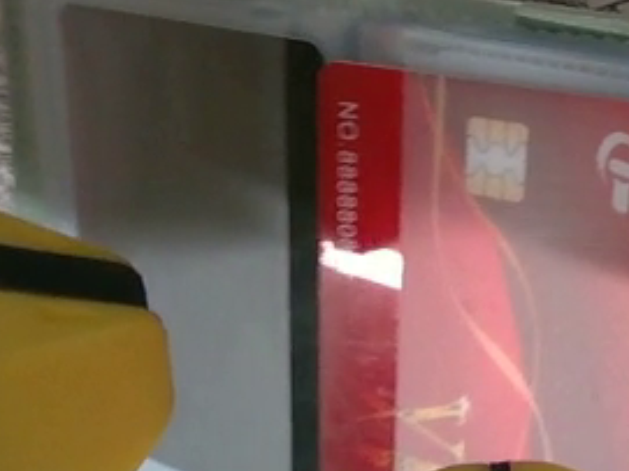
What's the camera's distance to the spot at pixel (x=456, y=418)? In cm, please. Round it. approx. 14 cm
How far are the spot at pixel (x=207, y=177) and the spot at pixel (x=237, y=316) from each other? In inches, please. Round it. approx. 1 in
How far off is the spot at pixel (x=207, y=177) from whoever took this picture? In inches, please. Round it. approx. 6 in
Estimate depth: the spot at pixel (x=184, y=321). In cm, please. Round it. approx. 17 cm
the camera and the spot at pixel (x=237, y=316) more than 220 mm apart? no
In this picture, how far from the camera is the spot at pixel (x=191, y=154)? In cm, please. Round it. approx. 16 cm
